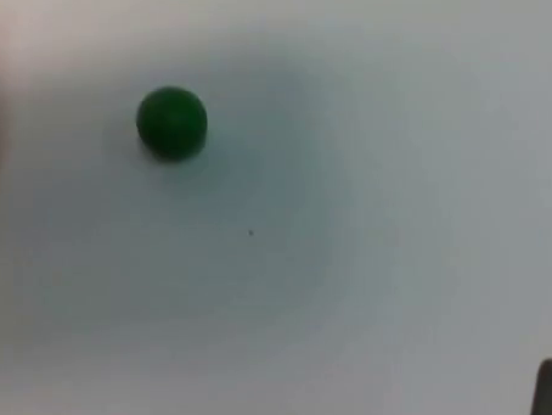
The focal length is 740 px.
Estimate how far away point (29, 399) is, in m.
0.38
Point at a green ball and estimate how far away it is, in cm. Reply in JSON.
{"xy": [172, 115], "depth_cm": 44.1}
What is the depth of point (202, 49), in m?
0.52
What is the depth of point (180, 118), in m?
0.44
